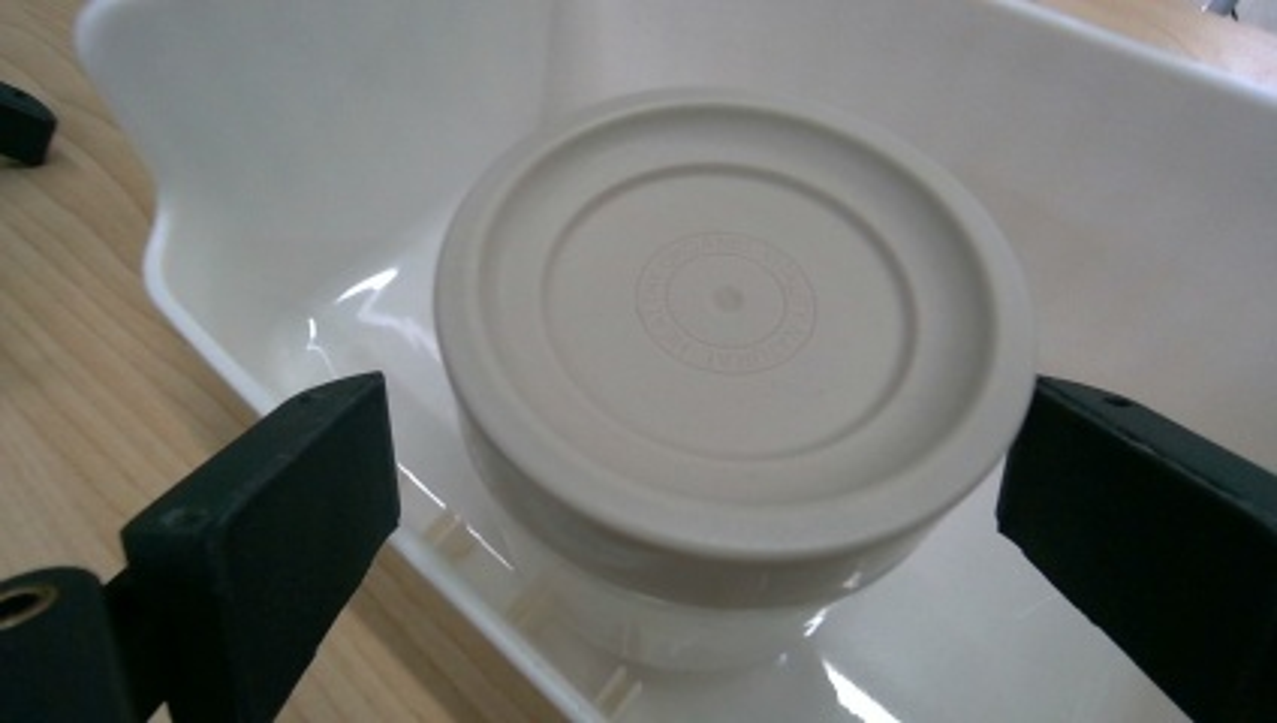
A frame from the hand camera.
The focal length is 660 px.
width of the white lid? 0.075 metres.
